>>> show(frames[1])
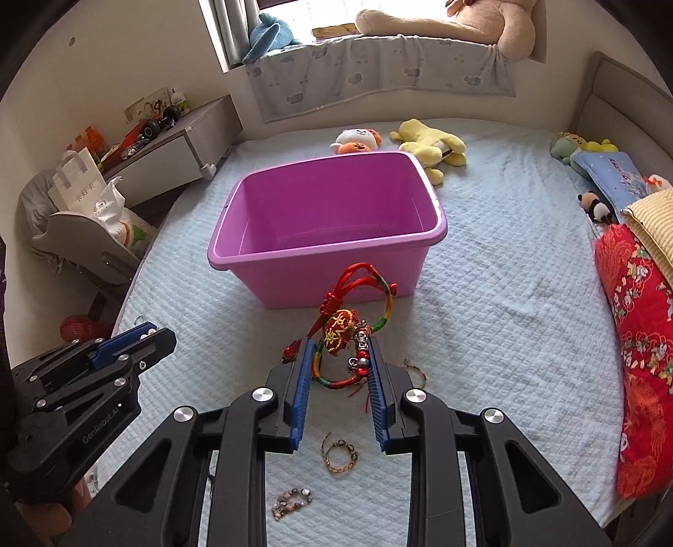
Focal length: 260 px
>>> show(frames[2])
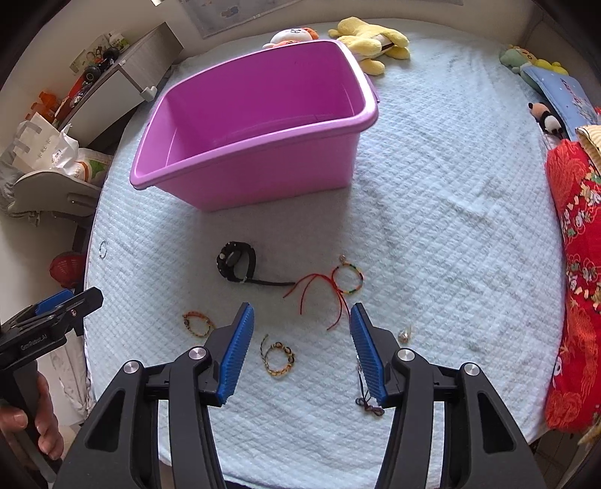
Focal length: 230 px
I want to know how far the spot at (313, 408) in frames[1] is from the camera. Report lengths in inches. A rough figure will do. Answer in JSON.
{"value_in": 16}
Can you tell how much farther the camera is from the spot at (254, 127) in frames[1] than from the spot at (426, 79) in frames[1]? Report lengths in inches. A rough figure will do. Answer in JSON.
{"value_in": 9}
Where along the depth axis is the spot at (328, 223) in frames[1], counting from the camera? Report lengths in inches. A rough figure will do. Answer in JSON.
{"value_in": 23}
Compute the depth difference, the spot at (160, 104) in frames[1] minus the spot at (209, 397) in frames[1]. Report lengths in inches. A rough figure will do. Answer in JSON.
{"value_in": 14}
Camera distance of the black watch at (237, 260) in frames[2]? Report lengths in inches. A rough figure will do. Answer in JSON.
{"value_in": 16}
